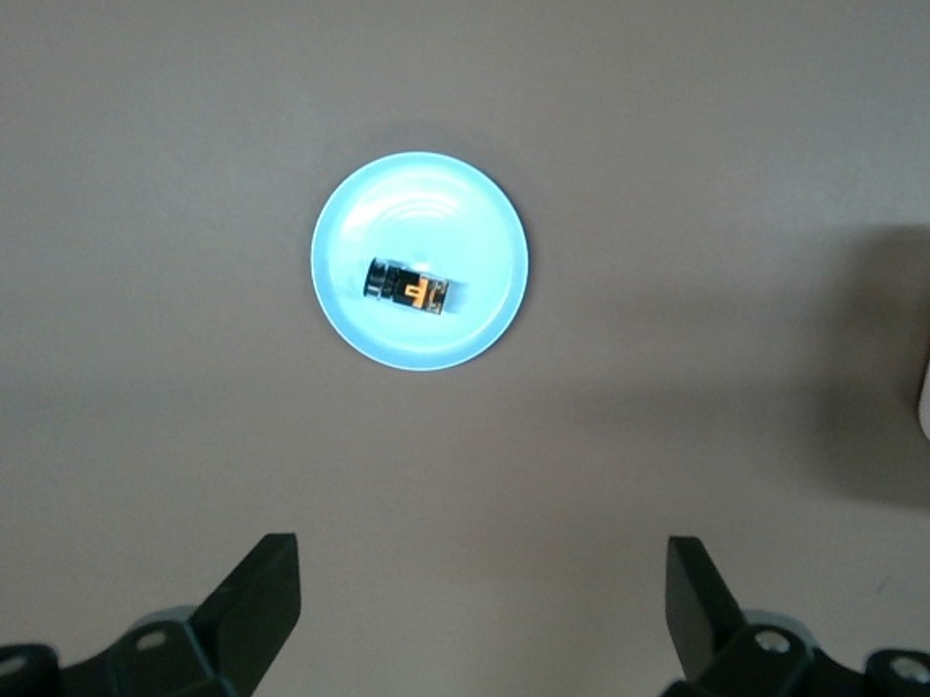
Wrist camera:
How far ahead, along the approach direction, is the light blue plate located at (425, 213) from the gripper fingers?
Approximately 15.3 inches.
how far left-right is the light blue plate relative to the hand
2.9 inches to the left.
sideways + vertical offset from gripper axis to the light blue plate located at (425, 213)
2.9 inches to the left, then 5.2 inches up.
